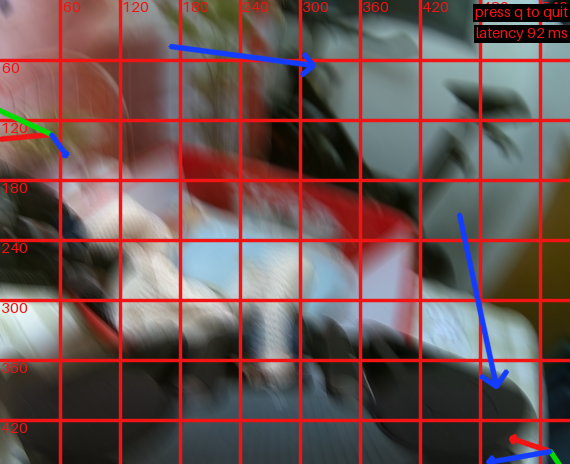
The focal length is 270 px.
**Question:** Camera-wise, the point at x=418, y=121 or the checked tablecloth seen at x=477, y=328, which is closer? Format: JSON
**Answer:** {"result": "checked tablecloth seen at x=477, y=328"}

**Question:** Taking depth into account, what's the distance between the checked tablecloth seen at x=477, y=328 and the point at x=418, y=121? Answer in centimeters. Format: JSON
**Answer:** {"result_cm": 88.5}

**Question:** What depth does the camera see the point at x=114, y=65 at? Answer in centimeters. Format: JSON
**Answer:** {"result_cm": 40.2}

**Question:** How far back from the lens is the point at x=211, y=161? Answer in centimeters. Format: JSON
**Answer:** {"result_cm": 30.5}

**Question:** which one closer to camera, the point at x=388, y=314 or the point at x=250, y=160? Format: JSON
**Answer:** {"result": "point at x=388, y=314"}

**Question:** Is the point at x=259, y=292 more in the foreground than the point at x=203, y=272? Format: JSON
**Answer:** {"result": true}

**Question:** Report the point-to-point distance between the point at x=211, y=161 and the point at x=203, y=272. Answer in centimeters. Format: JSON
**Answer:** {"result_cm": 14.8}

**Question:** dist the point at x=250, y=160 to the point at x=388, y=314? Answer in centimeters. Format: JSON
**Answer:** {"result_cm": 86.2}

